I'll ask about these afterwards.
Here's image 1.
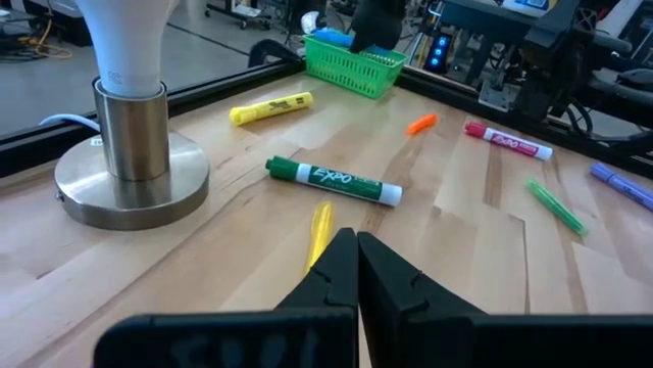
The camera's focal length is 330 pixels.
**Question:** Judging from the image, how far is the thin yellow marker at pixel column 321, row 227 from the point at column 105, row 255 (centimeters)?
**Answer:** A straight line from the thin yellow marker at pixel column 321, row 227 to the point at column 105, row 255 would be 13.6 cm long.

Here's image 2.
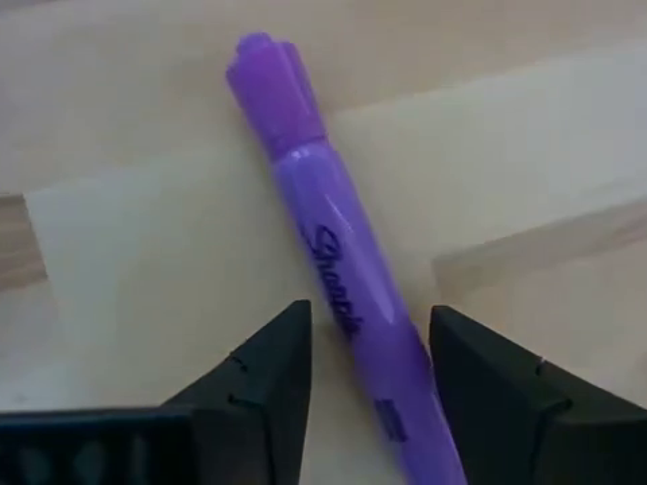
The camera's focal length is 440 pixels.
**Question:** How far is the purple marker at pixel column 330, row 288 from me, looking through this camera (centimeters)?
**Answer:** Measured from the camera, the purple marker at pixel column 330, row 288 is 10.0 cm away.

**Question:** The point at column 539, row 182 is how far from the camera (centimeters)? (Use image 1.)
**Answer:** Looking through the camera, the point at column 539, row 182 is about 39.9 cm away.

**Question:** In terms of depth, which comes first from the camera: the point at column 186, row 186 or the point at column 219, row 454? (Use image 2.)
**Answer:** Between the point at column 186, row 186 and the point at column 219, row 454, the one more in the foreground is the point at column 219, row 454.

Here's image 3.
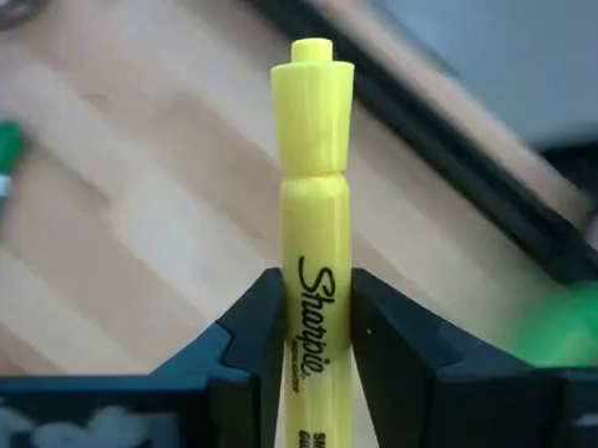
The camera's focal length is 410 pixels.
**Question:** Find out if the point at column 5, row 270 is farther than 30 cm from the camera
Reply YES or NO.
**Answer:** NO.

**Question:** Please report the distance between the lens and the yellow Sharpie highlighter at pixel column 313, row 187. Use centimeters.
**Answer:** The yellow Sharpie highlighter at pixel column 313, row 187 has a depth from the camera of 8.9 cm.

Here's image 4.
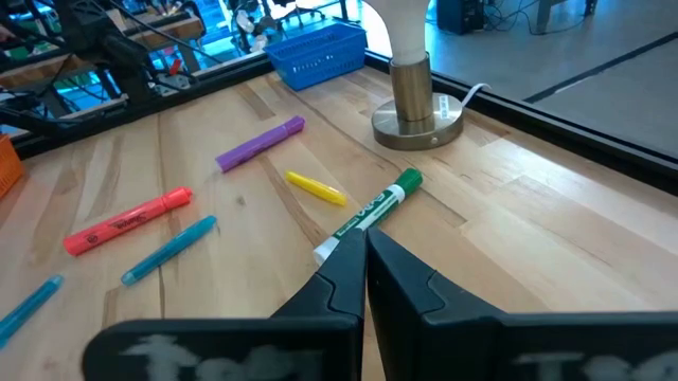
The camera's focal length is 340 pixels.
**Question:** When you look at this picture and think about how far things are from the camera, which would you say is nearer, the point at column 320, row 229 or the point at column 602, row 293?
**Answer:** Weighing the point at column 320, row 229 against the point at column 602, row 293 for camera distance, the nearer is the point at column 602, row 293.

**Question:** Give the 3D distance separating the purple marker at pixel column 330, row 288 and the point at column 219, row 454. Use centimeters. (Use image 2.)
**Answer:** As the crow flies, the purple marker at pixel column 330, row 288 to the point at column 219, row 454 is 5.9 cm.

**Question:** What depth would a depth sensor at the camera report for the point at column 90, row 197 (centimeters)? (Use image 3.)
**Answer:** The camera is separated from the point at column 90, row 197 by 21.5 cm.

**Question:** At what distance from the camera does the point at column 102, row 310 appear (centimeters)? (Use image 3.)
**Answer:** The camera's distance to the point at column 102, row 310 comes out to 21.8 cm.

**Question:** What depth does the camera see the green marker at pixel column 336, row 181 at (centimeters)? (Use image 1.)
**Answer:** The distance from the camera to the green marker at pixel column 336, row 181 is 28.5 cm.

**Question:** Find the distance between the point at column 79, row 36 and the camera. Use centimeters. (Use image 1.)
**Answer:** The point at column 79, row 36 has a depth from the camera of 255.9 cm.

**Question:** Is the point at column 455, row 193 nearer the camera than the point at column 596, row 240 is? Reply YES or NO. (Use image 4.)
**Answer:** NO.

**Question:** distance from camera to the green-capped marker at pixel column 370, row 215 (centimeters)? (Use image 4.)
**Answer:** The green-capped marker at pixel column 370, row 215 has a depth from the camera of 27.0 cm.

